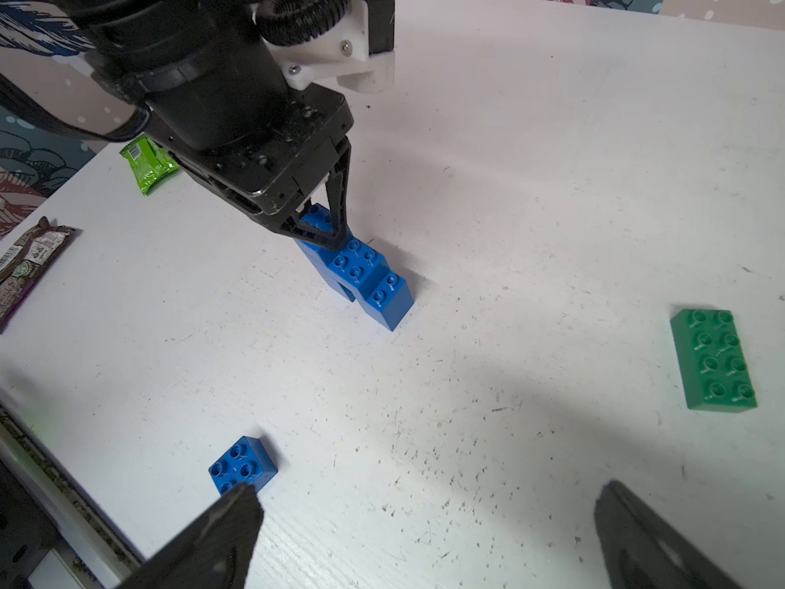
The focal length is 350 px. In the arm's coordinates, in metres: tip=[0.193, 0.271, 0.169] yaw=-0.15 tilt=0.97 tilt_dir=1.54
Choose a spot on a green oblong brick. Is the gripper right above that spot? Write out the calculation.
Green oblong brick: pixel (714, 360)
Where the gripper would land: (468, 501)
Gap right in the picture: about 0.167 m
Gap up in the picture: about 0.079 m
Picture right, in the arm's axes = (cos(yaw), sin(yaw)) = (cos(-0.15), sin(-0.15)) = (0.989, -0.149)
Picture up, in the arm's axes = (-sin(yaw), cos(yaw)) = (0.149, 0.989)
Move = gap right * picture right + gap up * picture up = 0.167 * (0.989, -0.149) + 0.079 * (0.149, 0.989) = (0.177, 0.053) m
Goal = tip + move = (0.193, 0.271) + (0.177, 0.053) = (0.370, 0.324) m
Distance to move = sqrt(0.177^2 + 0.053^2) = 0.185 m
Lined up (within 0.02 m)? 0.185 >= 0.02, so no
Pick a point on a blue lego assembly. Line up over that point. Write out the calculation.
Blue lego assembly: pixel (365, 276)
Where the gripper would land: (468, 501)
Gap right in the picture: about -0.066 m
Gap up in the picture: about 0.136 m
Picture right, in the arm's axes = (cos(yaw), sin(yaw)) = (cos(-0.15), sin(-0.15)) = (0.989, -0.149)
Picture up, in the arm's axes = (-sin(yaw), cos(yaw)) = (0.149, 0.989)
Move = gap right * picture right + gap up * picture up = -0.066 * (0.989, -0.149) + 0.136 * (0.149, 0.989) = (-0.045, 0.144) m
Goal = tip + move = (0.193, 0.271) + (-0.045, 0.144) = (0.148, 0.415) m
Distance to move = sqrt((-0.045)^2 + 0.144^2) = 0.151 m
Lined up before moving (within 0.02 m)? 0.151 >= 0.02, so no
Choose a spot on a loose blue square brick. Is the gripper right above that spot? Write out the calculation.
Loose blue square brick: pixel (244, 466)
Where the gripper would land: (468, 501)
Gap right in the picture: about -0.156 m
Gap up in the picture: about 0.019 m
Picture right, in the arm's axes = (cos(yaw), sin(yaw)) = (cos(-0.15), sin(-0.15)) = (0.989, -0.149)
Picture up, in the arm's axes = (-sin(yaw), cos(yaw)) = (0.149, 0.989)
Move = gap right * picture right + gap up * picture up = -0.156 * (0.989, -0.149) + 0.019 * (0.149, 0.989) = (-0.151, 0.042) m
Goal = tip + move = (0.193, 0.271) + (-0.151, 0.042) = (0.042, 0.313) m
Distance to move = sqrt((-0.151)^2 + 0.042^2) = 0.157 m
Lined up (within 0.02 m)? 0.157 >= 0.02, so no
